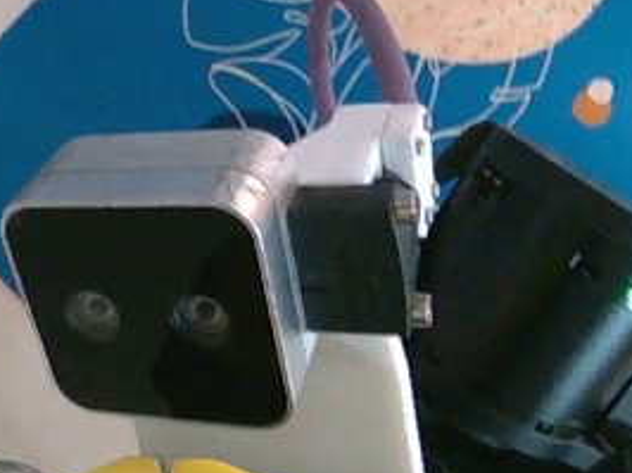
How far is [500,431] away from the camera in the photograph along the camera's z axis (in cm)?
21.8

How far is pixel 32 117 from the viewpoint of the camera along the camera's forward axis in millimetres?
661

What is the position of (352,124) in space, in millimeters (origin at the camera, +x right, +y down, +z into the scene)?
(6, -18, 155)

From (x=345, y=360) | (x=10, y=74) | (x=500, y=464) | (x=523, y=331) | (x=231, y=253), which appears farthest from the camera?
(x=10, y=74)

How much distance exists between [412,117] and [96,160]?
52 millimetres

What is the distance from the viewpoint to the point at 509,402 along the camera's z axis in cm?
21.6

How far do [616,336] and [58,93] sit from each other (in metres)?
0.524

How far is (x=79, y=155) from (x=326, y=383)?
0.176 ft

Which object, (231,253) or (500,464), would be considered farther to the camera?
(500,464)

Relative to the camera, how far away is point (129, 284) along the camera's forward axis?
134 mm

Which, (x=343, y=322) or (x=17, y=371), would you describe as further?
(x=17, y=371)

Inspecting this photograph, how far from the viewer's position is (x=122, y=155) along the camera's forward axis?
13.9cm

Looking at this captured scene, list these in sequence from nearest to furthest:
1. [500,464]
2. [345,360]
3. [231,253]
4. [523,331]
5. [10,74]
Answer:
[231,253], [345,360], [523,331], [500,464], [10,74]

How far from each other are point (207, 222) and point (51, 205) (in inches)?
0.92

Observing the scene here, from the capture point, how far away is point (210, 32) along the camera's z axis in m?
0.660

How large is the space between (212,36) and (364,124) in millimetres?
527

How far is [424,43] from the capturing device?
2.205 ft

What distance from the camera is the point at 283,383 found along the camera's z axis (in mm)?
139

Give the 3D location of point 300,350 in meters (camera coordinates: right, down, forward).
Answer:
(-0.003, 0.017, 0.143)

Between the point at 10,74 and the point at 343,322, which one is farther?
the point at 10,74

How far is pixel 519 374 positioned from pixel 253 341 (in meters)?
0.096

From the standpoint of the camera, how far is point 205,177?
0.130m

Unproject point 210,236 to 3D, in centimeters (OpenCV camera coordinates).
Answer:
(-1.4, 0.0, 12.7)
